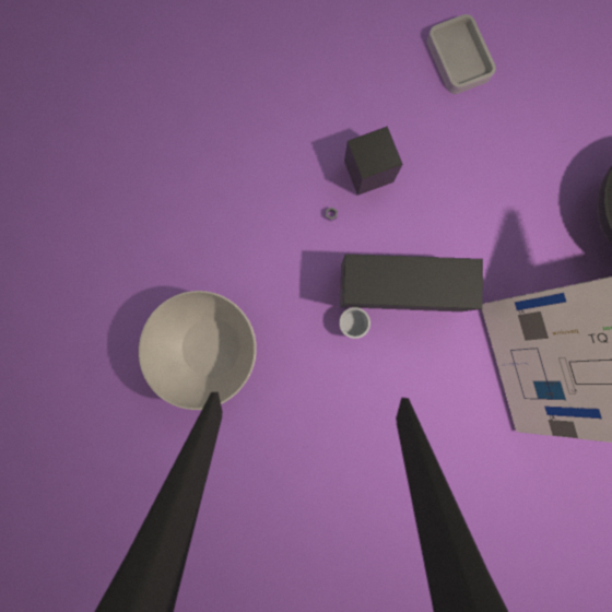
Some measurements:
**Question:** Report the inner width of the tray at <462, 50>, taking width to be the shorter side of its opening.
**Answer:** ~47 mm.

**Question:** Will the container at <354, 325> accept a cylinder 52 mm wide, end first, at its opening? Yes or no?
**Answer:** No.

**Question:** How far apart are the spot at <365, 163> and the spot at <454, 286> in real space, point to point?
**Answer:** ~153 mm.

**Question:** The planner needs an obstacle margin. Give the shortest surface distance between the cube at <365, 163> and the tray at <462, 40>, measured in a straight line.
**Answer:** ~106 mm.

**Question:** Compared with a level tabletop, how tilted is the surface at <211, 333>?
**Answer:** ~0°.

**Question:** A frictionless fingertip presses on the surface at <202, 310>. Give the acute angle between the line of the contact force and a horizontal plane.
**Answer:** ~41°.

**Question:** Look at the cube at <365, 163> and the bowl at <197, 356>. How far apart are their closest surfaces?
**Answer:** ~181 mm.

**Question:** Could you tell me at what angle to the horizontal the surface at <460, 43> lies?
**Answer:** ~0°.

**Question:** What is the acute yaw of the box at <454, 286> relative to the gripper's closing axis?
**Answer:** ~1°.

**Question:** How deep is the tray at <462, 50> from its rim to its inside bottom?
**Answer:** ~8 mm.

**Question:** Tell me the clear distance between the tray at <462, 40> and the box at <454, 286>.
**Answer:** ~205 mm.

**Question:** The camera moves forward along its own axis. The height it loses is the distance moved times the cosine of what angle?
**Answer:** ~5°.

